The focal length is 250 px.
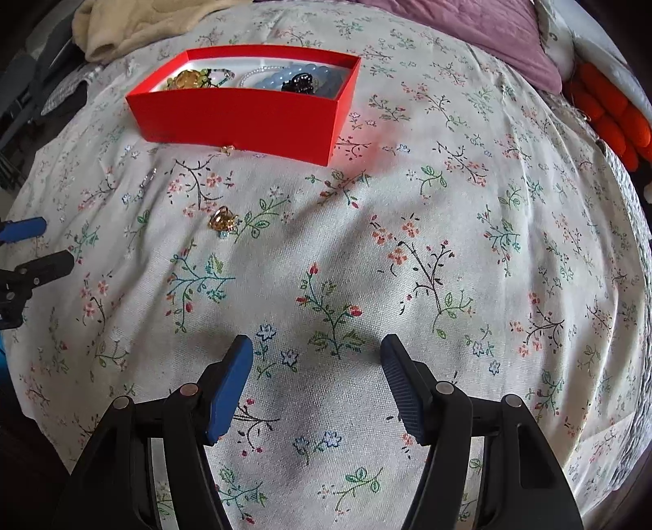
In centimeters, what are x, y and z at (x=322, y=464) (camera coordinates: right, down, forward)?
(0.2, 9.4, 9.9)

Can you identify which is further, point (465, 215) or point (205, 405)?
point (465, 215)

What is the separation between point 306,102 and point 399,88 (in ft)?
0.544

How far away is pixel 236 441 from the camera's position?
103mm

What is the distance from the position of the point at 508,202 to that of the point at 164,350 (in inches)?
10.72

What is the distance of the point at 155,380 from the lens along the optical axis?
0.108 meters

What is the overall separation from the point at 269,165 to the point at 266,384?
14.0cm

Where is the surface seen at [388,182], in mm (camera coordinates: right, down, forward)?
(46, -62, 154)

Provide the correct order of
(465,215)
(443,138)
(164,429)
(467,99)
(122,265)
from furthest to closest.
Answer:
(467,99) → (443,138) → (465,215) → (122,265) → (164,429)

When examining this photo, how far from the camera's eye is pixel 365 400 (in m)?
0.112

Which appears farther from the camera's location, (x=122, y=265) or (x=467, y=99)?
(x=467, y=99)

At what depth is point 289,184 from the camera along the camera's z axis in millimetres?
157

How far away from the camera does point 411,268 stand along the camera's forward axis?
138 millimetres

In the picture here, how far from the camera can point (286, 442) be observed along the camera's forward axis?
0.342 feet

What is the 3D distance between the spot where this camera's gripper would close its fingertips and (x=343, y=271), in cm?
4.2

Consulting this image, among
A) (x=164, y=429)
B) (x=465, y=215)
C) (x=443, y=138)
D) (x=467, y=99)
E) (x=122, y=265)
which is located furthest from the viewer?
(x=467, y=99)

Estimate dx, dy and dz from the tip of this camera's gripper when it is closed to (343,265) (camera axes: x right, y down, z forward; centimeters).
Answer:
(1.3, -4.2, 1.0)

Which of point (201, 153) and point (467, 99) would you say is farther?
point (467, 99)

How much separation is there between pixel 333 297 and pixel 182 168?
14.7cm

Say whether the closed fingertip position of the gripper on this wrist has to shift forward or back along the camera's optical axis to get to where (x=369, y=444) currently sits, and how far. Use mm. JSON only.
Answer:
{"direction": "back", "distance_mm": 26}

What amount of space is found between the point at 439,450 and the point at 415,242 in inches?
4.62

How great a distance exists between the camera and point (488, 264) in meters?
0.142

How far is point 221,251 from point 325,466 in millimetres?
133

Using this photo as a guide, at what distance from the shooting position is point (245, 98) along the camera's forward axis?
0.124 metres

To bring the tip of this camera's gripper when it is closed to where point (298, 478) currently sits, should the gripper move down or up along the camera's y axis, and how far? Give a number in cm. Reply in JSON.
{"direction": "down", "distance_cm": 6.6}

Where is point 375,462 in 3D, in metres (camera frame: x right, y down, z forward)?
(0.029, 0.096, 0.100)

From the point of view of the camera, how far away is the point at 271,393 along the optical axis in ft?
0.374
